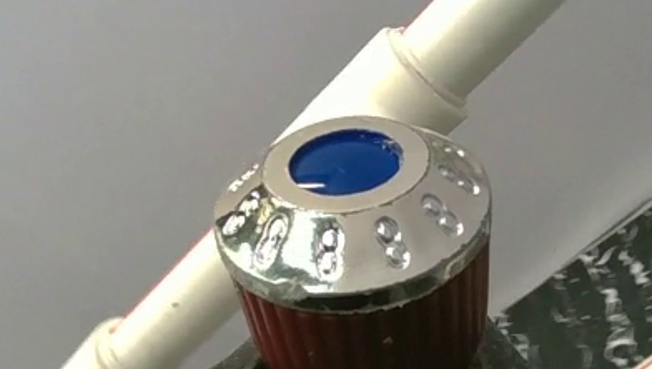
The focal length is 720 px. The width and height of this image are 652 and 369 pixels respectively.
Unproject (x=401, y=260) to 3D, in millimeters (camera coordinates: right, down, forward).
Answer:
(9, 9, 88)

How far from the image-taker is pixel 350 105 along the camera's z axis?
0.191 metres

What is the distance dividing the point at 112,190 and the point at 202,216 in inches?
3.51

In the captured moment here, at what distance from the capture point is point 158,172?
28.49 inches

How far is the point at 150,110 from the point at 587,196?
0.424 m

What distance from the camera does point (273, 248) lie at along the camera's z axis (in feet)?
0.303

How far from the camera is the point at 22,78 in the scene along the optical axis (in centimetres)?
68.4

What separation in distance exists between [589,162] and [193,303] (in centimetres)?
53.3

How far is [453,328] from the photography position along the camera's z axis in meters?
0.096

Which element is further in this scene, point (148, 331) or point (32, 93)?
point (32, 93)

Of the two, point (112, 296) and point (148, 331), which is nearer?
point (148, 331)

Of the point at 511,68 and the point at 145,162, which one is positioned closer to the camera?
the point at 511,68

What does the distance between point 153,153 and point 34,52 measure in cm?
13.1

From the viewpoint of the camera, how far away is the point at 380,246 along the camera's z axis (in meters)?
0.089

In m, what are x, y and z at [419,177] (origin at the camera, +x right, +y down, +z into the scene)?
(0.013, -0.001, 0.097)

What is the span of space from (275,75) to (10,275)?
1.267ft

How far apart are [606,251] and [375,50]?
0.549 meters

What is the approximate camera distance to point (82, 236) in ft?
2.543

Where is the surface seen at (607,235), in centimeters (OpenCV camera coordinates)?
(27.7, 4.9, 67.9)

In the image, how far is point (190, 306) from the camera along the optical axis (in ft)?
0.750

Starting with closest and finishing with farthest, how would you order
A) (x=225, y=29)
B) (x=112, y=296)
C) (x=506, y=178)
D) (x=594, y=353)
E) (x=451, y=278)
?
(x=451, y=278), (x=594, y=353), (x=225, y=29), (x=506, y=178), (x=112, y=296)

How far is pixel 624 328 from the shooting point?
0.586 meters

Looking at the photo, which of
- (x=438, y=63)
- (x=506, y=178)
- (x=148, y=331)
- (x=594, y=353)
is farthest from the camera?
(x=506, y=178)
